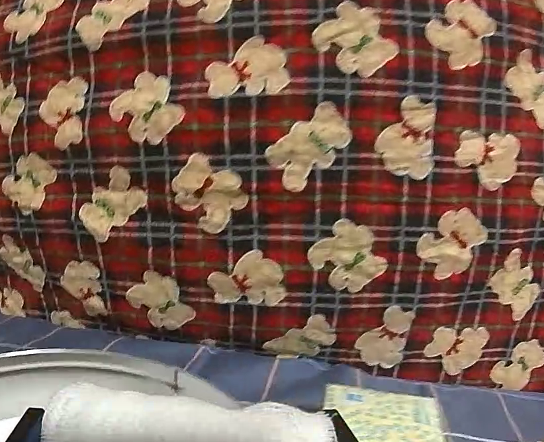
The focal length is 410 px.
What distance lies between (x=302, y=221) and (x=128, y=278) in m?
0.20

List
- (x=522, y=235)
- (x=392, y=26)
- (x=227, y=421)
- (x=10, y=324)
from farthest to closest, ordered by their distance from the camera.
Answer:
(x=10, y=324) → (x=522, y=235) → (x=392, y=26) → (x=227, y=421)

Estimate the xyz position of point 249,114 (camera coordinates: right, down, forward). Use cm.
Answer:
(-1.8, -10.0, 37.0)

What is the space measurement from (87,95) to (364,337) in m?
0.39

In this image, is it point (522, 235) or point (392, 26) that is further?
point (522, 235)

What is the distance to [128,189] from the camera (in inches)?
15.60

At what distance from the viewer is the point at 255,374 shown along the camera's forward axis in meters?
0.38

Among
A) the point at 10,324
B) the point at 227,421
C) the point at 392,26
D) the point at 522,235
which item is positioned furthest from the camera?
the point at 10,324

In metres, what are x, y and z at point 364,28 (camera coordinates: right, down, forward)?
(0.095, -0.184, 0.349)

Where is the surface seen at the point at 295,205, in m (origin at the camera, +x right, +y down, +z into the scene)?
(0.022, -0.015, 0.387)

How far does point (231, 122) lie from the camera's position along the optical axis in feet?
1.22

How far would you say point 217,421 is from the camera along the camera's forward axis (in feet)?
0.29

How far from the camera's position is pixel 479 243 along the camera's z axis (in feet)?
1.26

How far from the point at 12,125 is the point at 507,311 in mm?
594

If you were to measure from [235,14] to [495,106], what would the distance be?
26.4 cm

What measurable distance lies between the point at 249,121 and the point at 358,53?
12.4 centimetres

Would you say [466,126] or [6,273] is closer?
[466,126]

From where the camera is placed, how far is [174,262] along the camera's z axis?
40.5 centimetres

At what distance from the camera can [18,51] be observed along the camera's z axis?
0.38m

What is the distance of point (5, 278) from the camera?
0.46 m

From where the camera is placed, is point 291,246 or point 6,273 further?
point 6,273

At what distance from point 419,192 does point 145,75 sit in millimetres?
284

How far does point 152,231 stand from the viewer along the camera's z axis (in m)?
0.40
